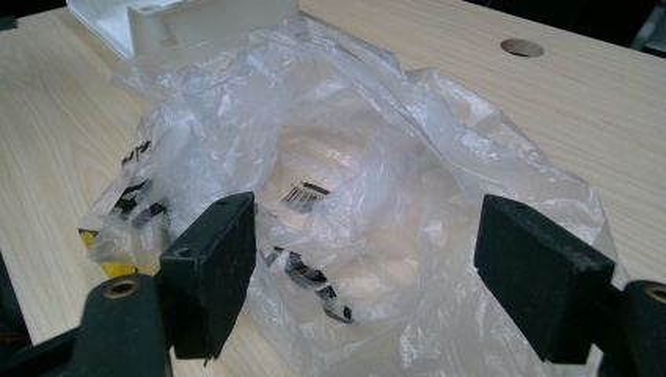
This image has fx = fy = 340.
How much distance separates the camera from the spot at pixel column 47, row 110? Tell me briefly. About 338 mm from the camera.
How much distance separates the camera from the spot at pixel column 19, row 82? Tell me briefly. About 377 mm from the camera.
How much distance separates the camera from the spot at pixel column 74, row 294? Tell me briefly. About 206 mm from the camera.
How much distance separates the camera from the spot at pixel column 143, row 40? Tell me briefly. About 317 mm from the camera.
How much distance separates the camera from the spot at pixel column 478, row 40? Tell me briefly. About 424 mm from the camera.
